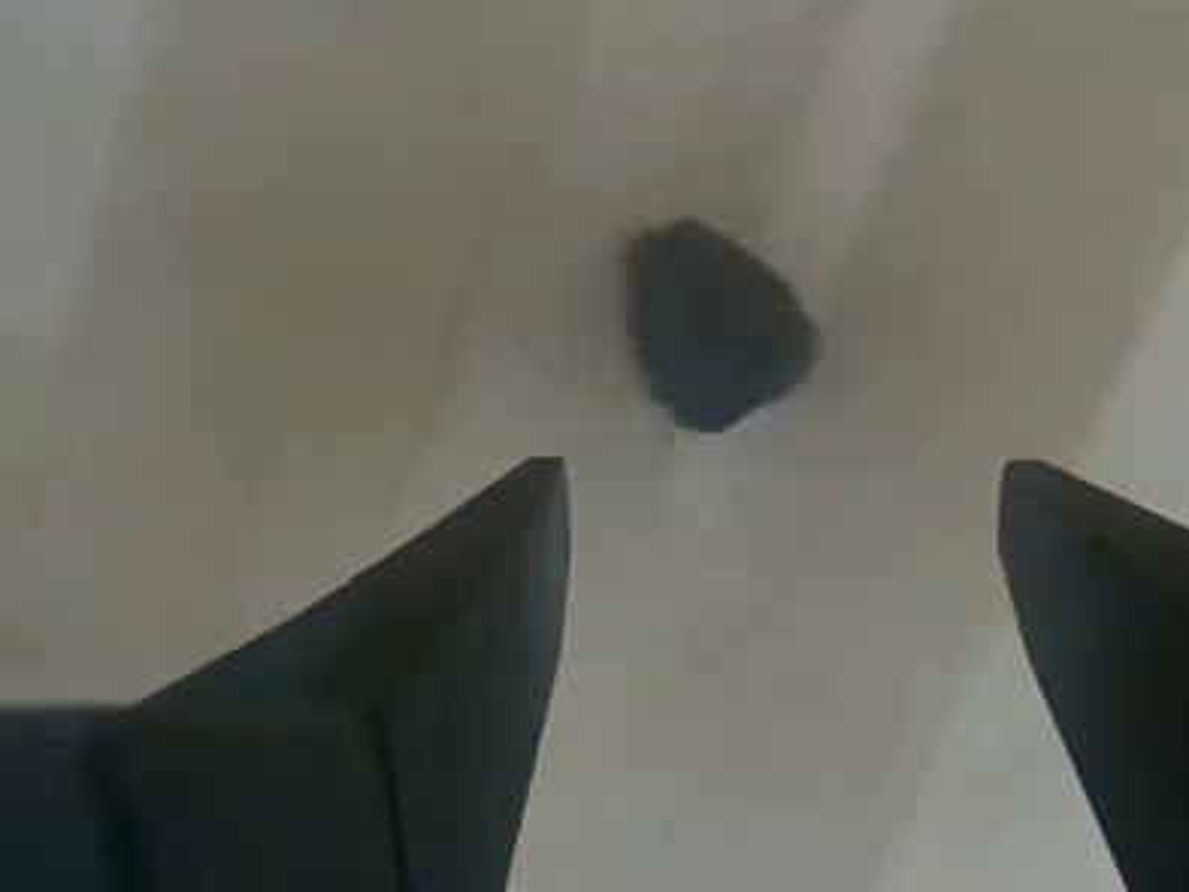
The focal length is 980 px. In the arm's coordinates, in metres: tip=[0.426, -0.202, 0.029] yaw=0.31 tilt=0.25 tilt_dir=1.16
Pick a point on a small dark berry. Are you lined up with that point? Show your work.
Small dark berry: at (715, 325)
Spot straight below the gripper: (713, 442)
Error right in the picture ~ 0.000 m
Error up in the picture ~ 0.017 m
Picture right, in the arm's axes = (cos(yaw), sin(yaw)) = (cos(0.31), sin(0.31)) = (0.952, 0.305)
Picture up, in the arm's axes = (-sin(yaw), cos(yaw)) = (-0.305, 0.952)
Move = error right * picture right + error up * picture up = 0.000 * (0.952, 0.305) + 0.017 * (-0.305, 0.952) = (-0.005, 0.016) m
Goal = tip + move = (0.426, -0.202) + (-0.005, 0.016) = (0.421, -0.186) m
Distance to move = sqrt((-0.005)**2 + 0.016**2) = 0.017 m
Lined up (within 0.02 m)? 0.017 < 0.02, so yes
